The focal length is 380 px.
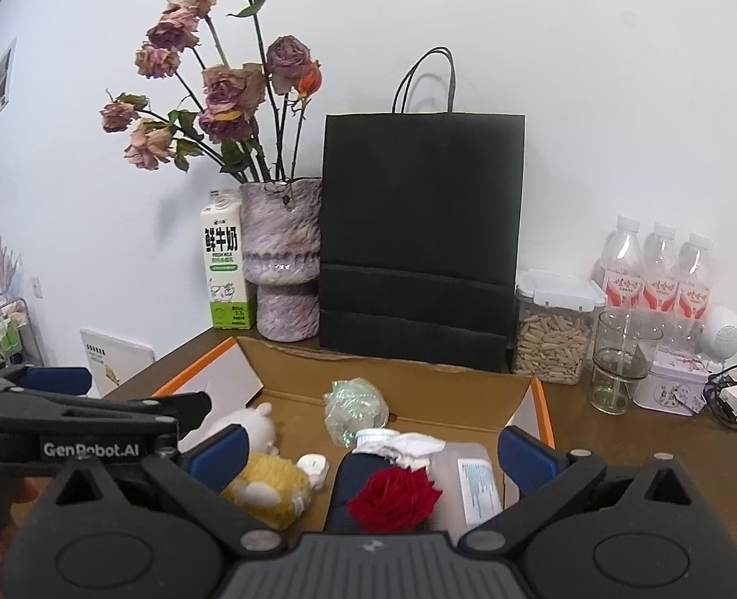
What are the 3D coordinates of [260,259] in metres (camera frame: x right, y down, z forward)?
(-0.154, -0.059, 0.531)

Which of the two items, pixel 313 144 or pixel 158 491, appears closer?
pixel 158 491

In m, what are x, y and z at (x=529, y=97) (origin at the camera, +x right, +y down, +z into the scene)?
(0.224, -0.293, 0.456)

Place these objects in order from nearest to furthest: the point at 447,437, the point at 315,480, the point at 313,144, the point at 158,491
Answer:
1. the point at 158,491
2. the point at 315,480
3. the point at 447,437
4. the point at 313,144

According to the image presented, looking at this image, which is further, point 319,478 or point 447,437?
point 447,437

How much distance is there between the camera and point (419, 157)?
17.20 inches

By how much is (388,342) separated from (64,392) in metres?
0.40

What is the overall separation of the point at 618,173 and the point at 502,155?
0.21 metres

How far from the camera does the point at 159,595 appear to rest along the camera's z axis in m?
0.04

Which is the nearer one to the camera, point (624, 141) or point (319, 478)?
point (319, 478)

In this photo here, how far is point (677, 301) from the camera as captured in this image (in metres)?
0.41

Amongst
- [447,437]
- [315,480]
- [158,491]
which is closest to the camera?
[158,491]

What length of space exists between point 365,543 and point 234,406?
372 mm

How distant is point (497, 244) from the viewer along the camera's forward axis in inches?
16.66

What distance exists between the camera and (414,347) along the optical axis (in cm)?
50.3

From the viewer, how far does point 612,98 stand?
0.41 meters

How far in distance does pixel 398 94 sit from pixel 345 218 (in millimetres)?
219

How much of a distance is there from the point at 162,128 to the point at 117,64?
0.55m

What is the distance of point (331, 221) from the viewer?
1.630 ft

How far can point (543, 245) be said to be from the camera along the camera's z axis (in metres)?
0.52

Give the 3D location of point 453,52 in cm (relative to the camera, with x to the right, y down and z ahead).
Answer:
(12.1, -36.8, 47.0)

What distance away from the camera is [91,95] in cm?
73.2

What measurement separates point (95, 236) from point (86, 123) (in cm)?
33.2
